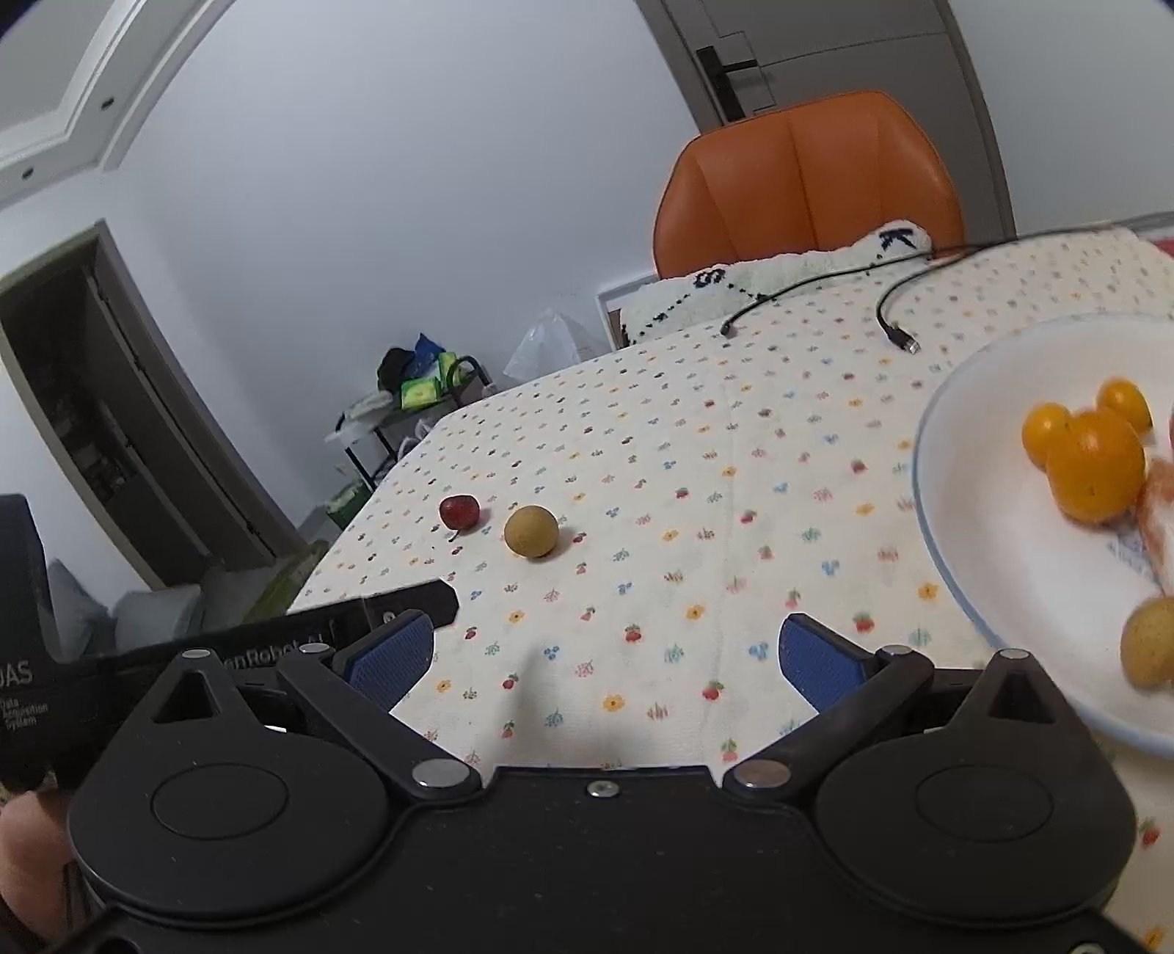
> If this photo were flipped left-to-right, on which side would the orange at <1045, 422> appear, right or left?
Left.
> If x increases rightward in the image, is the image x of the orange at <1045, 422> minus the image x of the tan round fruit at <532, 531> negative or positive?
Positive.
